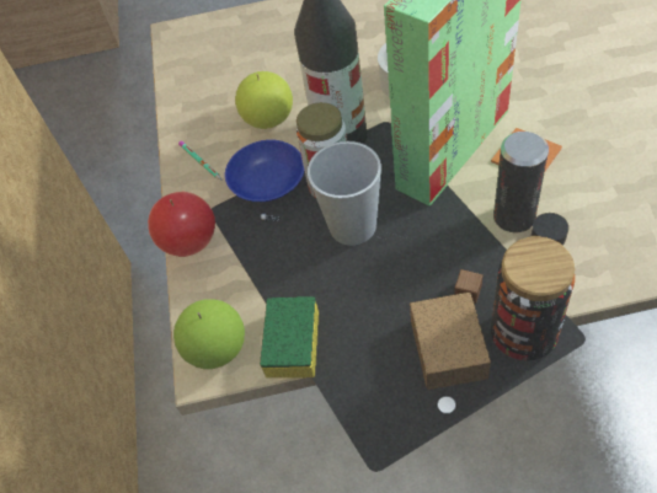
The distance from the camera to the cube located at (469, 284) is 84.4 centimetres.
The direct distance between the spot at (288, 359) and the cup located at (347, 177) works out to 24.9 centimetres.
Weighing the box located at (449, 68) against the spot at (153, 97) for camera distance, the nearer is the box located at (449, 68).
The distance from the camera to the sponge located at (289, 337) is 82.3 centimetres.
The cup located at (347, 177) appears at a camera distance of 91.9 centimetres.
